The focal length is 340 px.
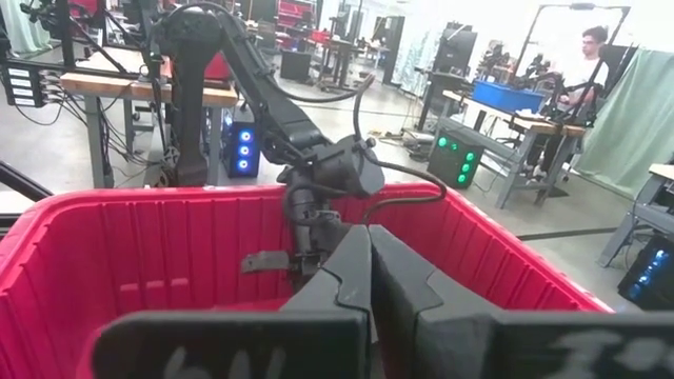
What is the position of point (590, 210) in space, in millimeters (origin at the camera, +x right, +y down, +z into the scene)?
(2769, 249, 3678)

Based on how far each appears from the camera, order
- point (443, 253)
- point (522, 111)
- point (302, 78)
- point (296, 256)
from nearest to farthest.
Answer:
point (296, 256) < point (443, 253) < point (522, 111) < point (302, 78)

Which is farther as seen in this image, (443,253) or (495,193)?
(495,193)

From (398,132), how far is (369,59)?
6.119 ft

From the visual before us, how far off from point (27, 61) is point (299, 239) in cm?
185.1

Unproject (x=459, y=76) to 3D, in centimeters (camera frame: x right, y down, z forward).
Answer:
(143.1, -128.0, 392.5)

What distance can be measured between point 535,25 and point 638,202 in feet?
8.329

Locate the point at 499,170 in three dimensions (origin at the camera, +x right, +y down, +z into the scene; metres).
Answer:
(1.647, -0.173, 3.416)

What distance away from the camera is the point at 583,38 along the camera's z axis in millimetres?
3778

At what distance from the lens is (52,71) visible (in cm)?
157.8

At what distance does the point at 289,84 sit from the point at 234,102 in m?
4.027

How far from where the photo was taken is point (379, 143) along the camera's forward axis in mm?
4215

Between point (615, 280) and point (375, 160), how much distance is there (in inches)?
116.46

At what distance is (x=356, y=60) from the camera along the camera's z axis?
19.115ft

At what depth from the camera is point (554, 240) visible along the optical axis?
9.366ft

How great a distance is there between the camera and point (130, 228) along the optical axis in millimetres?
414

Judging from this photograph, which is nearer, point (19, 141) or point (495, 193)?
point (19, 141)

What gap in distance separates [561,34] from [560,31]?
0.039 m

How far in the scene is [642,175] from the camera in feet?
14.052

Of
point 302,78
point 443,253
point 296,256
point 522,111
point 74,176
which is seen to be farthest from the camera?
point 302,78

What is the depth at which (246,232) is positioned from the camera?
474 millimetres

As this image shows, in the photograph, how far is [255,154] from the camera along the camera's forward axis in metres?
2.756
